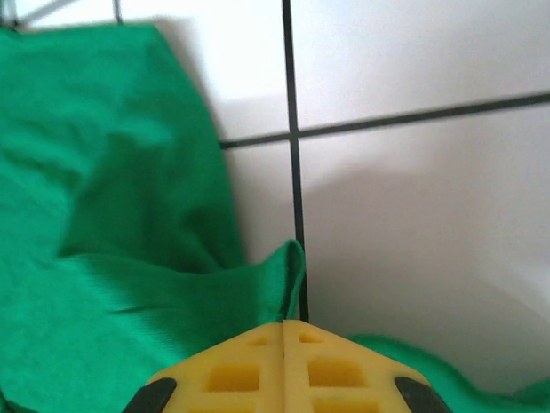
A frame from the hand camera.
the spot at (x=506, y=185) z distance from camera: 11 cm
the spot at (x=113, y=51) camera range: 19 cm
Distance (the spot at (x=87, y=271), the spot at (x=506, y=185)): 14 cm
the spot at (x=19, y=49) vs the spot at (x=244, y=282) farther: the spot at (x=19, y=49)
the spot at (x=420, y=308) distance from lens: 12 cm
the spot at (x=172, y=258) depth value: 15 cm
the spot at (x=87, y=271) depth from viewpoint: 12 cm
